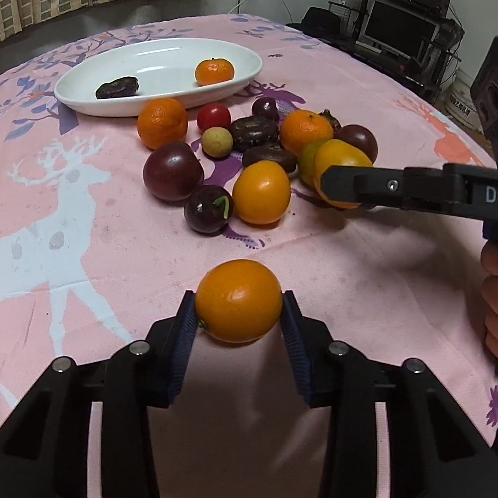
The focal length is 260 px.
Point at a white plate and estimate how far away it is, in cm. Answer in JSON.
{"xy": [164, 66], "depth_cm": 31.2}
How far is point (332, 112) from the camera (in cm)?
27.3
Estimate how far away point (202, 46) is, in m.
0.332
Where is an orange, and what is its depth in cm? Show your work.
Position in the image: (238, 300)
Endpoints: (195, 301), (282, 301)
Apparent span = 282 - 195 = 87 px
True span ≈ 3.7 cm
Depth = focal length * true span / apparent span = 260 * 3.7 / 87 = 11.1 cm
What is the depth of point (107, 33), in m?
0.451
